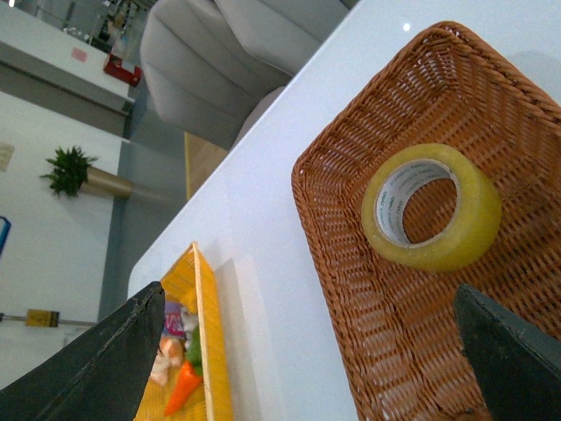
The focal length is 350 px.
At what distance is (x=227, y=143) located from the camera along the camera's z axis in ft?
4.683

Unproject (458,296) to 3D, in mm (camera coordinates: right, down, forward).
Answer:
(51, 23, 99)

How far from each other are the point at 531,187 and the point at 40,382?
1.143 feet

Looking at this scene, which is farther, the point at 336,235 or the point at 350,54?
the point at 350,54

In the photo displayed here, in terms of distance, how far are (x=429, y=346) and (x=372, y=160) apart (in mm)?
220

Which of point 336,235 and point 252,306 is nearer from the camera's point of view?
point 336,235

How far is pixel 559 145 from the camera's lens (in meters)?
0.244

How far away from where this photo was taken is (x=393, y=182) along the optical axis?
1.143 feet

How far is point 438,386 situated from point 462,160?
195 millimetres

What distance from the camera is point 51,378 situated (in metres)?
0.063

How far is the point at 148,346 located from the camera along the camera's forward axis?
0.088 m

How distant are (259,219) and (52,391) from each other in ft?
1.805

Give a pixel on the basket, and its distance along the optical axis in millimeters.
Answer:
[333,254], 389 millimeters

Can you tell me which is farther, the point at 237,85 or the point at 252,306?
the point at 237,85

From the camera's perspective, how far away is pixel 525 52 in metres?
0.334

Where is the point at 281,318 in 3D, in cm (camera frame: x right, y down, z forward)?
(0.2, 14.9, 49.7)

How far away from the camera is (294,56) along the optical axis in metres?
0.884

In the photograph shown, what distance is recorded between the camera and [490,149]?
327mm
